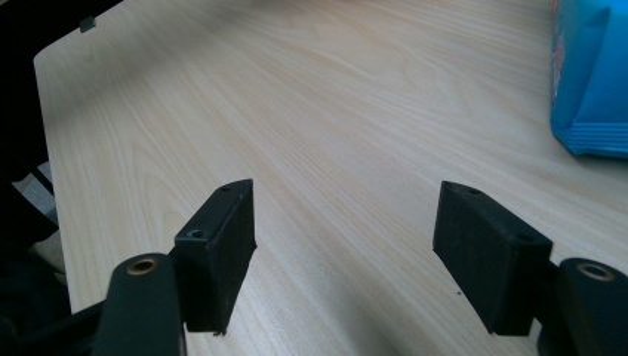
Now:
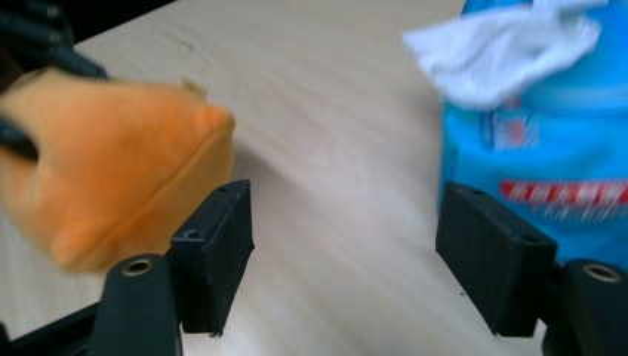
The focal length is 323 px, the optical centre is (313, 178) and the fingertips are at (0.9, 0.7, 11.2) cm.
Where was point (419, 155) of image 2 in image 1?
[523, 63]
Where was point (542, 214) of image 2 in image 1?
out of view
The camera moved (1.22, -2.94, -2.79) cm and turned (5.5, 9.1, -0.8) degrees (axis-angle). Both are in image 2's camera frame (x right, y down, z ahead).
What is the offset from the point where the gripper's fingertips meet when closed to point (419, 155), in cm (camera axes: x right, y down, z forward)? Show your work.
In image 1: (523, 63)
Lens distortion: small
Without the rotation = (523, 63) rotated by (-5.5, -9.1, 0.8) degrees = (453, 107)
Shift in y = 107 - 155 = -48 px
Pixels from centre = 107 - 178 = -71 px
Depth = (focal length · move down - pixels from centre · move ahead) / shift = (323 · (-2.94) - (-71) · (-2.79)) / (-48) = (-949.62 - 198.09) / (-48) = -1147.71 / (-48) = 23.9 cm
Right of the camera = (x - centre x) · depth / focal length = (419 - 313) · 23.9 / 323 = 7.8 cm
Down from the camera = (y - centre y) · depth / focal length = (155 - 178) · 23.9 / 323 = -1.7 cm
Offset = (right, down, depth) - fingertips = (7.8, -1.7, 23.9) - (0.9, 0.7, 11.2) = (6.9, -2.4, 12.7) cm
Would the fingertips close on that exact spot? no
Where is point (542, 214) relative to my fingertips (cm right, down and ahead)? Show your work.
In image 1: out of view, so can't triangulate
Depth by eye ≈ 14.4 cm
Right of the camera = (x - centre x) · depth / focal length = (542 - 313) · 14.4 / 323 = 10.2 cm
Down from the camera = (y - centre y) · depth / focal length = (214 - 178) · 14.4 / 323 = 1.6 cm
Offset = (right, down, depth) - fingertips = (10.2, 1.6, 14.4) - (0.9, 0.7, 11.2) = (9.3, 0.9, 3.2) cm
Would the fingertips close on that exact spot? no
